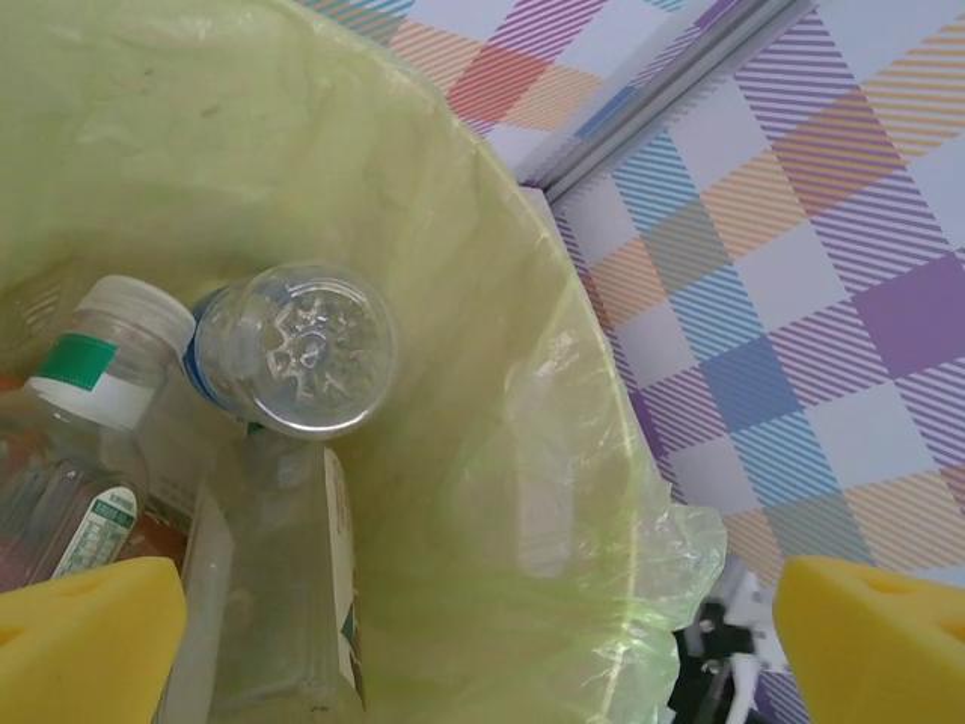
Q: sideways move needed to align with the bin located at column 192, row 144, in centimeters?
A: About 11.1 cm left.
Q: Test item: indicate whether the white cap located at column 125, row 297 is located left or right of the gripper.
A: The white cap located at column 125, row 297? left.
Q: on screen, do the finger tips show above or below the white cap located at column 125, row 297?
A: In the photo, the finger tips are below the white cap located at column 125, row 297.
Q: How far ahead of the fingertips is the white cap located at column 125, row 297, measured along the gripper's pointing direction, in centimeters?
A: I'd say 14.4 cm.
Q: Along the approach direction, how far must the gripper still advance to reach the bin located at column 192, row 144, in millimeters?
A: 178 mm along the approach axis.
